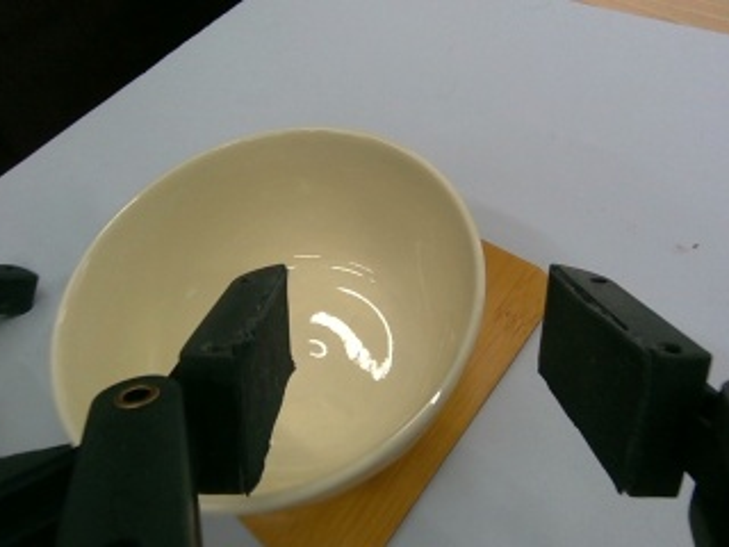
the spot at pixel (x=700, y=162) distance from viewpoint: 21.7 centimetres
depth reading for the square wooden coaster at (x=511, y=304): 19.1 centimetres
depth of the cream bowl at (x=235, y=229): 19.1 centimetres
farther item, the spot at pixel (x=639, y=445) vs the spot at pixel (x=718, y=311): the spot at pixel (x=718, y=311)
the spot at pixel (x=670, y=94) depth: 24.3 centimetres
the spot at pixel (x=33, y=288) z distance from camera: 23.4 centimetres
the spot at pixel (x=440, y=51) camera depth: 29.8 centimetres
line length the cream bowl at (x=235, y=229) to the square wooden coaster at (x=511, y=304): 11.0 centimetres
